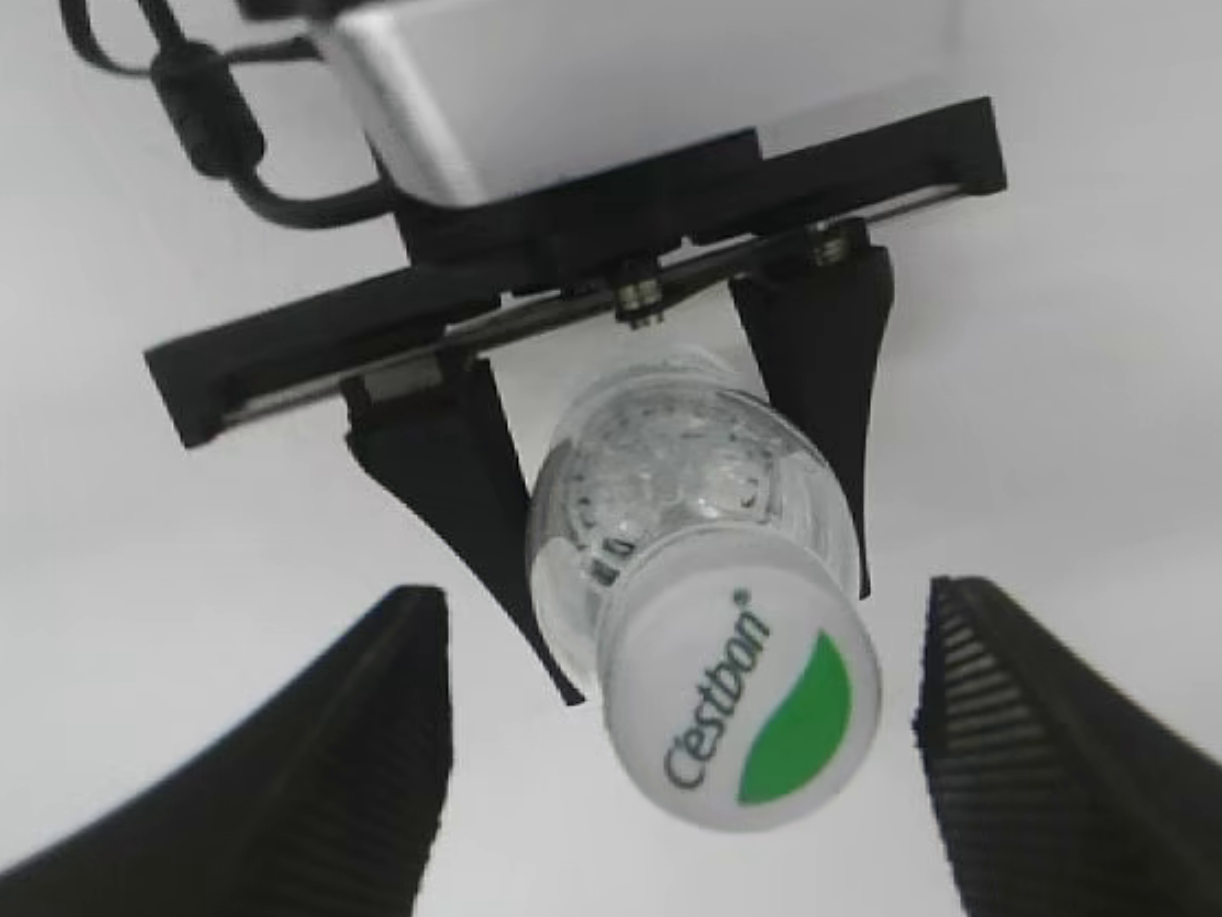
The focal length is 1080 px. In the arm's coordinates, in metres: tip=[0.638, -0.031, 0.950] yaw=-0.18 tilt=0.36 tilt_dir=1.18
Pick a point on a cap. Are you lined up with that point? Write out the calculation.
Cap: pixel (743, 700)
Spot straight below the gripper: (694, 663)
Error right in the picture ≈ 0.006 m
Error up in the picture ≈ -0.003 m
Picture right, in the arm's axes = (cos(yaw), sin(yaw)) = (cos(-0.18), sin(-0.18)) = (0.984, -0.179)
Picture up, in the arm's axes = (-sin(yaw), cos(yaw)) = (0.179, 0.984)
Move = error right × picture right + error up × picture up = 0.006 × (0.984, -0.179) + (-0.003) × (0.179, 0.984) = (0.005, -0.004) m
Goal = tip + move = (0.638, -0.031) + (0.005, -0.004) = (0.643, -0.035) m
Length of the move = √(0.005² + (-0.004)²) = 0.006 m
Lined up (within 0.02 m)? 0.006 < 0.02, so yes
